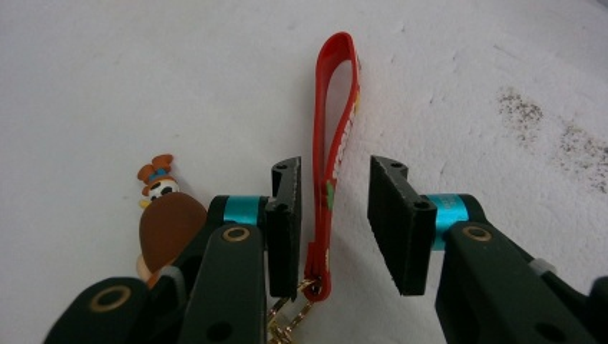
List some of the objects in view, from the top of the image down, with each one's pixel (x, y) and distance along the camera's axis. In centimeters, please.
1. red strap keychain: [339, 48]; 14.1 cm
2. brown cartoon figurine: [171, 218]; 10.5 cm

